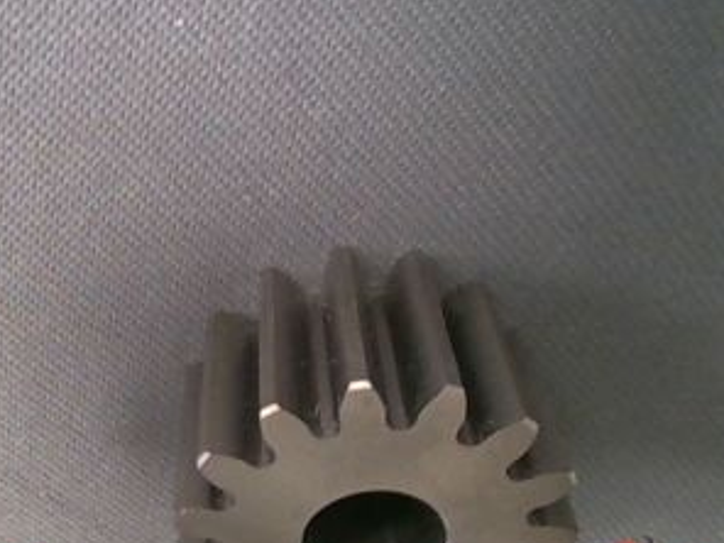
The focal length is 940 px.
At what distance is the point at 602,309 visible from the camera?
11.7 centimetres

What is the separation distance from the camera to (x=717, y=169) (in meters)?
0.109

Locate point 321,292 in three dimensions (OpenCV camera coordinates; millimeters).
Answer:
(-5, 3, 110)

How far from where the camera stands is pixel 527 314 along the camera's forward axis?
11.7cm

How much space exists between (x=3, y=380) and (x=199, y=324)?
0.026 meters

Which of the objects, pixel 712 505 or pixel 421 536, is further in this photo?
pixel 712 505

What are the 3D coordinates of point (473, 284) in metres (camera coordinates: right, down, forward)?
(0.013, 0.002, 0.113)

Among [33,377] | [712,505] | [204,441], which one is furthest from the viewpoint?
[712,505]

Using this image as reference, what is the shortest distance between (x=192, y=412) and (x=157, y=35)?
0.044 metres

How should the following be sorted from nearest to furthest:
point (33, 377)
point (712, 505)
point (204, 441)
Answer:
point (204, 441)
point (33, 377)
point (712, 505)

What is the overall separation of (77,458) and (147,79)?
54mm

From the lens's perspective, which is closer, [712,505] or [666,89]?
[666,89]

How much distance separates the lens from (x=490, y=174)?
107 millimetres

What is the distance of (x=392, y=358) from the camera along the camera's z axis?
0.099 metres

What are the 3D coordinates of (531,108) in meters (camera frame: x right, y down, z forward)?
(0.018, -0.017, 0.103)

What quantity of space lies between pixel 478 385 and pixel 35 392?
0.056m

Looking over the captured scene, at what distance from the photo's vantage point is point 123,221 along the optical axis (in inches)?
4.12

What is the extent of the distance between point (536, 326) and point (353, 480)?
0.116 feet

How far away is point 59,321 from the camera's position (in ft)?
0.362

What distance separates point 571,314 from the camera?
117mm

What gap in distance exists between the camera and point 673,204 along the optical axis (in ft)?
0.364

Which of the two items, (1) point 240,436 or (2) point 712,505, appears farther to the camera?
(2) point 712,505

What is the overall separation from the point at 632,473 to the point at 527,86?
5.9 centimetres
